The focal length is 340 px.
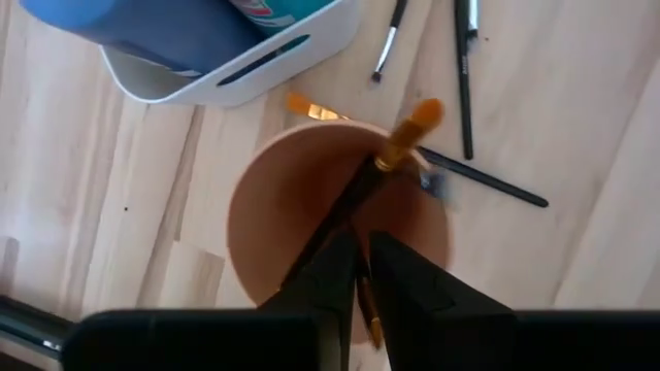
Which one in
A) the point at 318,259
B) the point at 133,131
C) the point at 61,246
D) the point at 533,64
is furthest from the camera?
the point at 61,246

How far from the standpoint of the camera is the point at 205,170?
0.827 feet

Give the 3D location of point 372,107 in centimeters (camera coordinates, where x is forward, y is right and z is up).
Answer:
(22.8, 2.7, 5.5)

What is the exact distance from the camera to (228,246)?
0.11 metres

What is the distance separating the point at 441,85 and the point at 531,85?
2.18 inches

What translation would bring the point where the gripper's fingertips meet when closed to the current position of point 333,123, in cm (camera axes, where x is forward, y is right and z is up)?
(-0.7, -1.0, 3.9)

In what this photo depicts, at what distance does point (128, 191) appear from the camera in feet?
0.87

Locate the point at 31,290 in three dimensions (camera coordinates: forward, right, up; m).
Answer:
(0.290, -0.264, -0.089)

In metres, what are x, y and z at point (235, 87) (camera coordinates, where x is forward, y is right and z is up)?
(0.195, -0.057, 0.060)

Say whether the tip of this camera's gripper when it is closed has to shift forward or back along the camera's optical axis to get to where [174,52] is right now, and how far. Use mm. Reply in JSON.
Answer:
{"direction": "forward", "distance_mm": 32}

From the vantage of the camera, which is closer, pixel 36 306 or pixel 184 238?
pixel 184 238

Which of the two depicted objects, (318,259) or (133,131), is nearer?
(318,259)

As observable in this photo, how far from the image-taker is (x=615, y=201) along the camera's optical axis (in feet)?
0.69

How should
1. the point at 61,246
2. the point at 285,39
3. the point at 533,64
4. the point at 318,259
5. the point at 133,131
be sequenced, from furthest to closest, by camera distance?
the point at 61,246
the point at 133,131
the point at 533,64
the point at 285,39
the point at 318,259

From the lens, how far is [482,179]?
0.22 m

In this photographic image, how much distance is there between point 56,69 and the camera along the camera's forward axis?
264mm

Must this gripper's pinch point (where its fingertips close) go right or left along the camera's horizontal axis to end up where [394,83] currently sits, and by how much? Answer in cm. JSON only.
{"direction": "right", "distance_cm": 3.1}

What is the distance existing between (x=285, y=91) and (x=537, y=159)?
17.5 cm

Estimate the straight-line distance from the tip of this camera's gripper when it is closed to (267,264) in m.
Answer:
0.04

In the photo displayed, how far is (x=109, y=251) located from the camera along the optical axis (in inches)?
10.75

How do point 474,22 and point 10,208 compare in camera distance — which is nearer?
point 474,22

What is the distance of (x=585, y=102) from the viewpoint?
20.7 centimetres

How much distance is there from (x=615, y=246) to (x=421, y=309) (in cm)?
22.7

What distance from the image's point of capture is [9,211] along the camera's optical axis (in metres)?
0.28

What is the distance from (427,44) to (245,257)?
18.0 cm

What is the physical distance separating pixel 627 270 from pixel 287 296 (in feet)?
0.82

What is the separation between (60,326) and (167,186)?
158mm
